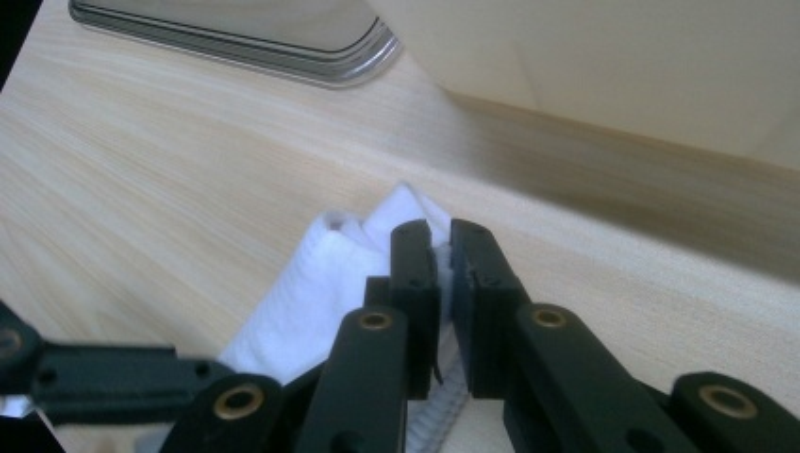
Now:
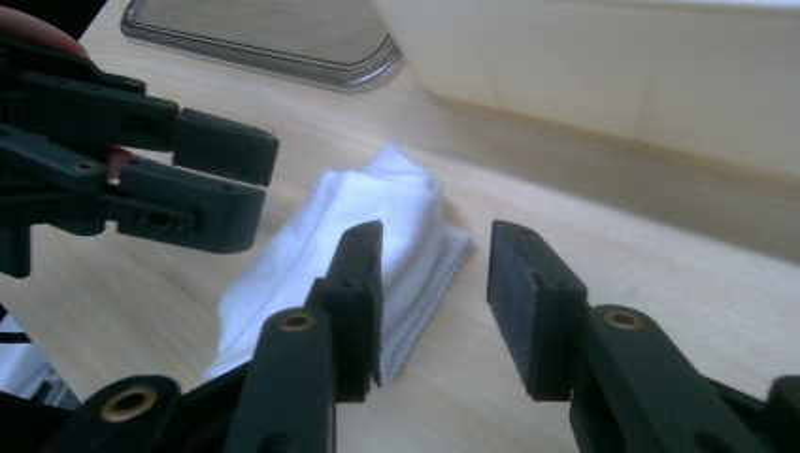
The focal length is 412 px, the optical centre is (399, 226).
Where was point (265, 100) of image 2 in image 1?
[238, 101]
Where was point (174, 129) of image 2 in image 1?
moved
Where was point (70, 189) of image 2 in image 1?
out of view
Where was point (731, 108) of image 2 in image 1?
out of view
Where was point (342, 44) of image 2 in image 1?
[326, 23]
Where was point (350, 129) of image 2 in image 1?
[341, 138]
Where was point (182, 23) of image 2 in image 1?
[136, 3]
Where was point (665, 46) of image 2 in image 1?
out of view
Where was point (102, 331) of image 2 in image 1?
hidden
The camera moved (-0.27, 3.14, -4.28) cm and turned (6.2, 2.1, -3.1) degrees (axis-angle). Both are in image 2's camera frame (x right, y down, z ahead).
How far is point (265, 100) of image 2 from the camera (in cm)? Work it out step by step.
In image 1: (238, 101)
Lens distortion: small
Corrected for the turn = (238, 101) rotated by (-6.2, -2.1, 3.1) degrees = (231, 138)
Shift in y = 138 - 100 = 38 px
Pixels from centre = 138 - 226 = -88 px
Depth = (focal length * move down - pixels from centre * move ahead) / shift = (412 * 3.14 - (-88) * (-4.28)) / 38 = (1293.68 - 376.64) / 38 = 917.04 / 38 = 24.1 cm
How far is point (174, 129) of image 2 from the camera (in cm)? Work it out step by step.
In image 1: it moved, so can't triangulate
Depth ≈ 15.8 cm
